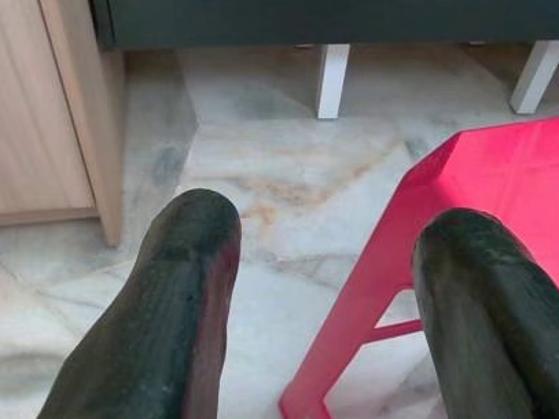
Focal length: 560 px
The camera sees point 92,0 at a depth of 69 centimeters.
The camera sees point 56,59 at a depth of 57 centimeters.
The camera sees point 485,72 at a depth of 116 centimeters.
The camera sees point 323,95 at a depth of 97 centimeters.
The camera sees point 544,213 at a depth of 29 centimeters.
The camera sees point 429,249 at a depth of 10 centimeters.
